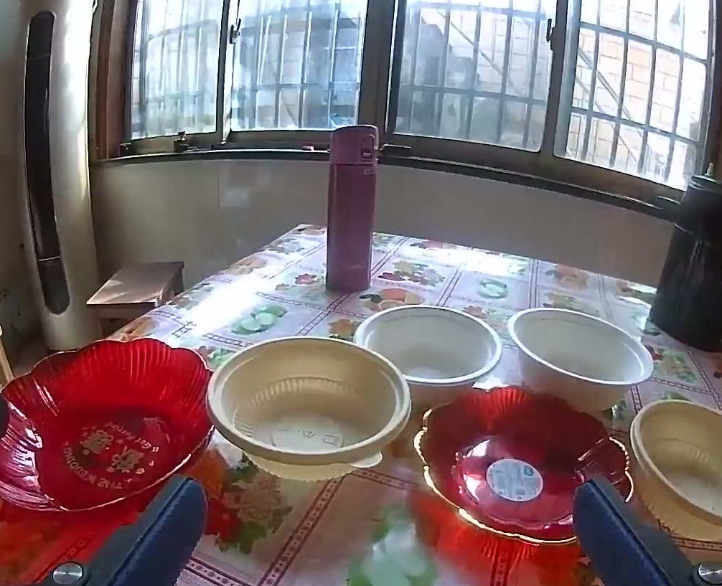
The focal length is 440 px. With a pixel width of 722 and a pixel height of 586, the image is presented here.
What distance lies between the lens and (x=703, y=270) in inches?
19.28

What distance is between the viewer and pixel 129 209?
1823 mm

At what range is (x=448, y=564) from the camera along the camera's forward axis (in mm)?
220

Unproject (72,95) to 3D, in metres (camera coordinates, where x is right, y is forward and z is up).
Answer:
(-1.216, 1.442, 0.879)

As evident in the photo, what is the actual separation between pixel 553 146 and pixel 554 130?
56mm

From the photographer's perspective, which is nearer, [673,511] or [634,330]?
[673,511]

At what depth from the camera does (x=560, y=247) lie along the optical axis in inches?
52.03

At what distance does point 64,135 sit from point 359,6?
1.283 metres

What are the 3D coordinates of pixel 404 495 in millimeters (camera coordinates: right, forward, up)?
(28, 274, -135)

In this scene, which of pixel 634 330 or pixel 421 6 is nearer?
pixel 634 330

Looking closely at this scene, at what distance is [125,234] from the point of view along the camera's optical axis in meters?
1.873

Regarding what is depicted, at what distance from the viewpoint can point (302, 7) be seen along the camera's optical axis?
149.2 cm

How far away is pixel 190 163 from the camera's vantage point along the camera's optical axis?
5.479 ft

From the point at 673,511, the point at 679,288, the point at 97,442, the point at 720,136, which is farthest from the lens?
the point at 720,136

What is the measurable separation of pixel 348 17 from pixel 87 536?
1.739 meters

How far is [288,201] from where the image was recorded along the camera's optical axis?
5.223 feet

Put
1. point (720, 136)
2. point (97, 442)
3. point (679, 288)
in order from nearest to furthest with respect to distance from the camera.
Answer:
1. point (97, 442)
2. point (679, 288)
3. point (720, 136)

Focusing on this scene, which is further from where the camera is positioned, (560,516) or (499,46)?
(499,46)

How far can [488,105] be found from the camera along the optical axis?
150.2 cm

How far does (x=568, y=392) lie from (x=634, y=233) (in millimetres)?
1160

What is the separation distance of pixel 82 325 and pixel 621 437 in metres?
2.102

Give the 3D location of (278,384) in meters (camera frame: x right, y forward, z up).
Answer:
(-0.070, 0.362, -0.075)

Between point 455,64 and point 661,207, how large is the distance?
89.5 centimetres
